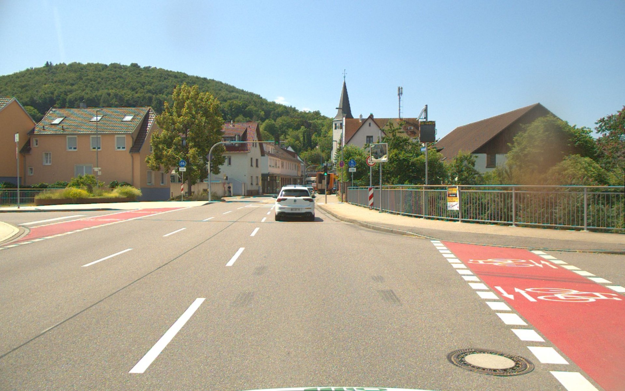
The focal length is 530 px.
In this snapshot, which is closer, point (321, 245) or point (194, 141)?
point (321, 245)

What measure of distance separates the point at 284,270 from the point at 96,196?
31.0 m

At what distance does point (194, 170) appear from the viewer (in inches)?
2047

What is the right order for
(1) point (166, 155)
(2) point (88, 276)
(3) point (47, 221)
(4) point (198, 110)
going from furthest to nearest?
(4) point (198, 110) > (1) point (166, 155) > (3) point (47, 221) > (2) point (88, 276)

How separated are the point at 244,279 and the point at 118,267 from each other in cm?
295

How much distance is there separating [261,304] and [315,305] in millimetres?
747

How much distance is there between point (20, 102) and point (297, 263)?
5443 cm

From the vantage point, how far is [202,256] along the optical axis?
11614mm

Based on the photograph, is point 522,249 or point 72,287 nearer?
point 72,287

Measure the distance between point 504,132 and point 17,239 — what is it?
50713 mm

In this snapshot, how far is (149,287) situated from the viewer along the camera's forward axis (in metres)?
7.98

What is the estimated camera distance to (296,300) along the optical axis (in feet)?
23.7

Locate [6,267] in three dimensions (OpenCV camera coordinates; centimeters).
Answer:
(-622, 143, 1049)

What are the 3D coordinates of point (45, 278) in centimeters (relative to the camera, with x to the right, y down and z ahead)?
(-474, 142, 915)

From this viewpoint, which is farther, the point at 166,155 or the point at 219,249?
the point at 166,155

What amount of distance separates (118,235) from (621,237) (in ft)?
47.9

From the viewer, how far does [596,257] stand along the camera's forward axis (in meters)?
11.6

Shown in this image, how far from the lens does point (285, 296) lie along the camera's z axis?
7526mm

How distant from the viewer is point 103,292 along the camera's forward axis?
776cm

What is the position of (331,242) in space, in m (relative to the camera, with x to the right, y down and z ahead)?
(0.38, 1.30, 14.34)

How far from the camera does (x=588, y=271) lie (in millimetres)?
9916

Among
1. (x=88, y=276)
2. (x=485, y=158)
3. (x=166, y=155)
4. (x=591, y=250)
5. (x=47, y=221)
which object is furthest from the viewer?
(x=485, y=158)

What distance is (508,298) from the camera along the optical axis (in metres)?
7.52
